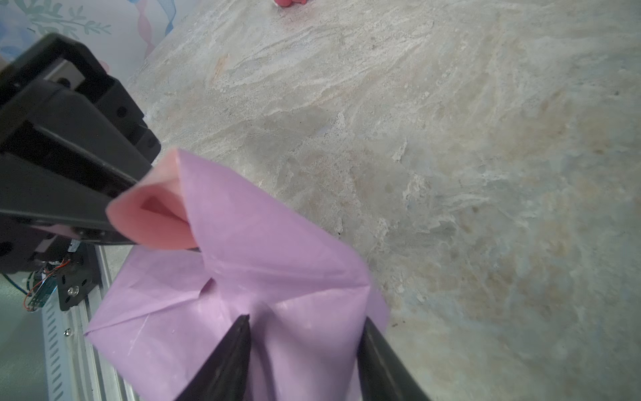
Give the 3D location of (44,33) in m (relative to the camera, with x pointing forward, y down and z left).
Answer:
(0.408, -0.286, 0.471)

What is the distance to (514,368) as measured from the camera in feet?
0.513

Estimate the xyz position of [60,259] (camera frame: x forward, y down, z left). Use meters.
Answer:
(0.347, 0.086, 0.377)

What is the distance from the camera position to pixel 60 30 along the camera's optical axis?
0.417 metres

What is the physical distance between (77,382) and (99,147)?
0.365 meters

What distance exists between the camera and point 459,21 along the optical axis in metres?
0.244

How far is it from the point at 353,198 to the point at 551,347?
0.170 metres

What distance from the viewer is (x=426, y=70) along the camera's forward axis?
24.1 centimetres

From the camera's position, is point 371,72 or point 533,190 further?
point 371,72

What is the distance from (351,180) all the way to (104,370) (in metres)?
0.367

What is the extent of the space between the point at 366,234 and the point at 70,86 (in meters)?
0.220

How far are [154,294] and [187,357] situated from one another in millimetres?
33

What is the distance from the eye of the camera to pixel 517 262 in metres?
0.171

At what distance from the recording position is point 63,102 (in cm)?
9.1

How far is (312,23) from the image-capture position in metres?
0.323

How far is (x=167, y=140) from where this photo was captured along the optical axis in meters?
0.362

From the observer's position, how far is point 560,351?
5.95 inches

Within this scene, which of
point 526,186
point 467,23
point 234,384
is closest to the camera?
point 234,384

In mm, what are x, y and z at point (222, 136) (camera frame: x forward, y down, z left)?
(321, -86, 117)

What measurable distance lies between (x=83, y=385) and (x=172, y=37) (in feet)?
1.803

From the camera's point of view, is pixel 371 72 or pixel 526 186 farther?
pixel 371 72

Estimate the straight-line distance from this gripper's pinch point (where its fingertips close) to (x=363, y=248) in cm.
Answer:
13.2

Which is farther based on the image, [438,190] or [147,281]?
[438,190]

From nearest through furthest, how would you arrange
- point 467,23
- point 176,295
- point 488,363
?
1. point 176,295
2. point 488,363
3. point 467,23

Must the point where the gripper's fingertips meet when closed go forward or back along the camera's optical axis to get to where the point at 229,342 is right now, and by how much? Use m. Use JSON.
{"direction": "back", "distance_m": 0.017}

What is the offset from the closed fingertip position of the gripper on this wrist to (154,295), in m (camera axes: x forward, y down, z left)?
(0.018, -0.006, 0.074)

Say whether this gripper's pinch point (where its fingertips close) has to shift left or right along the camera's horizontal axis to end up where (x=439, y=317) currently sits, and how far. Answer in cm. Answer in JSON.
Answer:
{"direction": "right", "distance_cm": 10.9}
